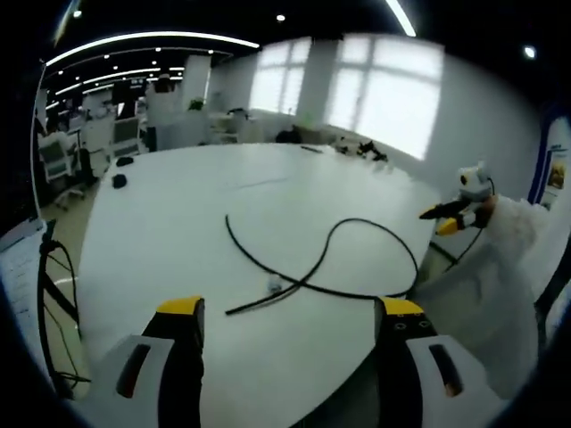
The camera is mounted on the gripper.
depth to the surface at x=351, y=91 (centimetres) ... 220
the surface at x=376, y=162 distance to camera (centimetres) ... 165
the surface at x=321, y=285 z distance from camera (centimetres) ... 34
